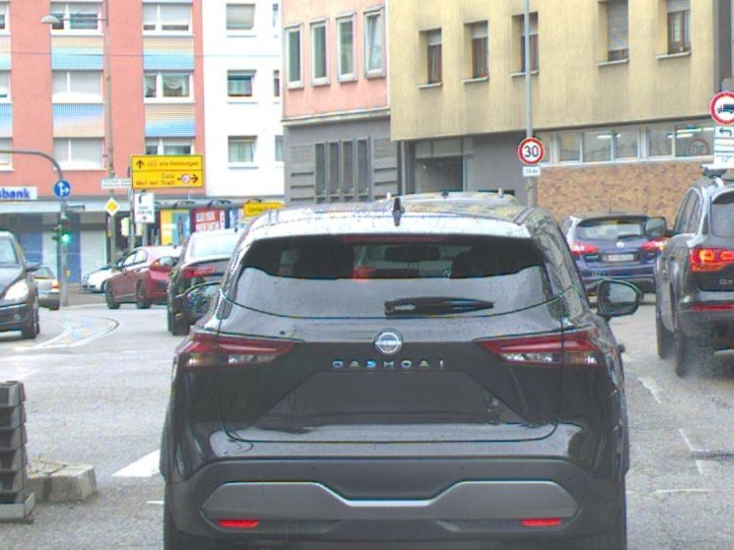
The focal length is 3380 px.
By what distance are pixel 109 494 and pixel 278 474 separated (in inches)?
225

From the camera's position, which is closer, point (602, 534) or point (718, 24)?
point (602, 534)

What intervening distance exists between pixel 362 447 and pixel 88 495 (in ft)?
18.9

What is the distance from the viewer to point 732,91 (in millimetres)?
68686

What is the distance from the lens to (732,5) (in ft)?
225

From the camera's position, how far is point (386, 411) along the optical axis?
40.8ft

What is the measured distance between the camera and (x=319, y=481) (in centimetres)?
1238

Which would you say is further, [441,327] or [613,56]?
[613,56]

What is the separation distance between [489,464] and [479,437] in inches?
4.3

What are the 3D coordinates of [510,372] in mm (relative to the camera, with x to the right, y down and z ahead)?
(527, 355, 12314)

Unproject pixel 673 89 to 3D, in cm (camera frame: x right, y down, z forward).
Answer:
(649, -393, 7131)

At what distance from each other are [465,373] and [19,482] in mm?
5185

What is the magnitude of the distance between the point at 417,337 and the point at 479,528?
28.9 inches

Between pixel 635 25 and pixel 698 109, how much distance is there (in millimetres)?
4234

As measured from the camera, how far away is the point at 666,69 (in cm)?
7183

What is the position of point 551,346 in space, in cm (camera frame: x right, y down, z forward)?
(68, 26, 1246)

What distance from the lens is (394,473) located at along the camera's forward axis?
40.7 feet

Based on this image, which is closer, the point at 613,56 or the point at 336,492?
the point at 336,492

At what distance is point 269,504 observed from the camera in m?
12.4

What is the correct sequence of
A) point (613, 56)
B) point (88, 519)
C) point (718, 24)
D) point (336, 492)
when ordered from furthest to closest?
1. point (613, 56)
2. point (718, 24)
3. point (88, 519)
4. point (336, 492)

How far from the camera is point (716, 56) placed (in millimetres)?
69253

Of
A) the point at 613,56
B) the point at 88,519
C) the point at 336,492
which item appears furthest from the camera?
the point at 613,56

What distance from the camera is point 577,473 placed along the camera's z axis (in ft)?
40.6
